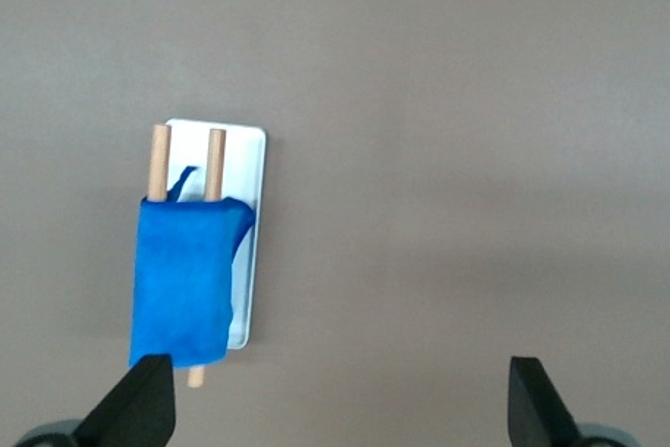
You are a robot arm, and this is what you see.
Please estimate how far the towel at [183, 280] lies ahead of the gripper tips along its pointing axis.
32.6 cm

I need to line up with the towel at [183, 280]. How far sideways?
left by 15.8 cm

